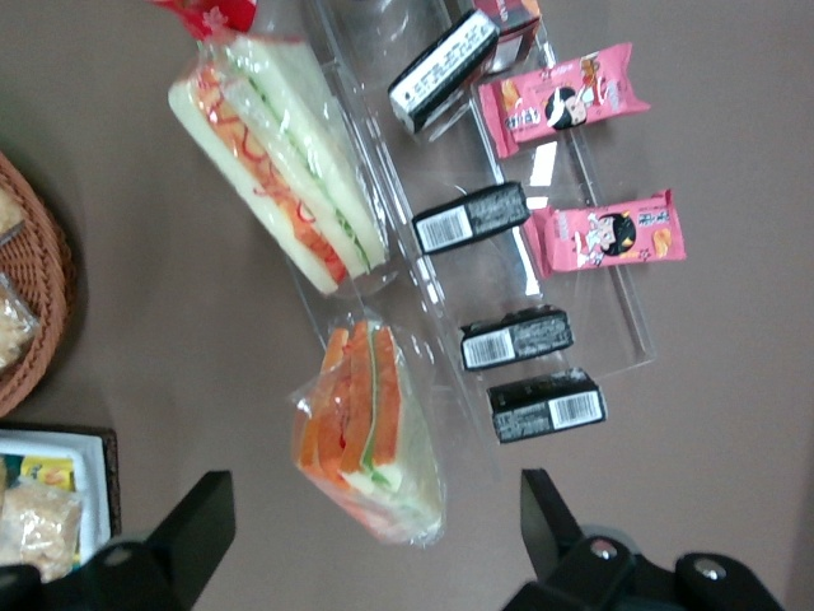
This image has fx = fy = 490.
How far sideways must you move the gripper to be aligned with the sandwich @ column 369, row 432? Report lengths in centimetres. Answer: 1.1 centimeters to the left.
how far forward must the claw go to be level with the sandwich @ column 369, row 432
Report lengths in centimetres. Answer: About 7.6 centimeters.
